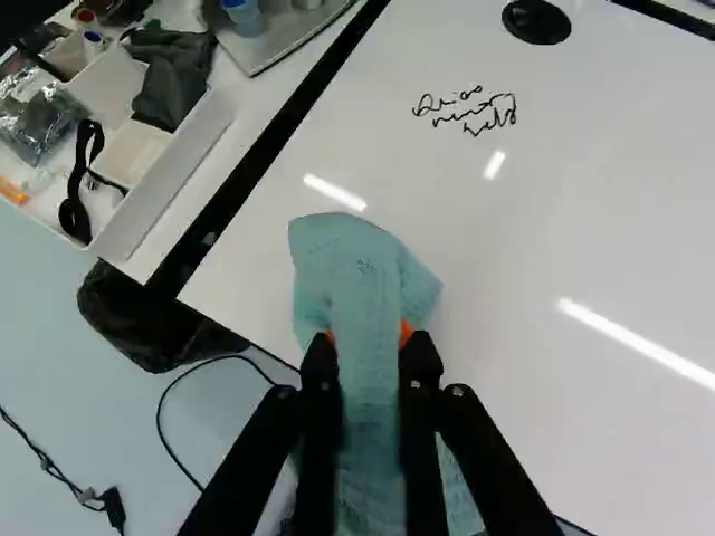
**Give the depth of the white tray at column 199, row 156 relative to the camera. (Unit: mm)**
approximately 342 millimetres

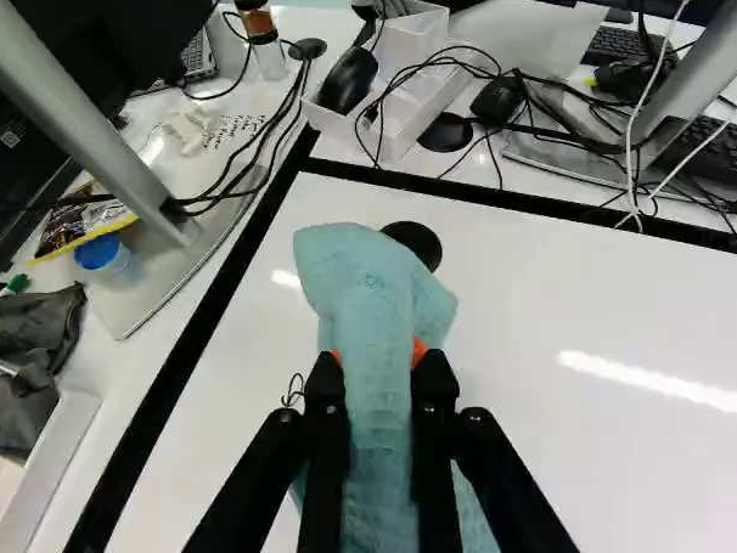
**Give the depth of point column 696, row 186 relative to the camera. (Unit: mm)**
approximately 361 millimetres

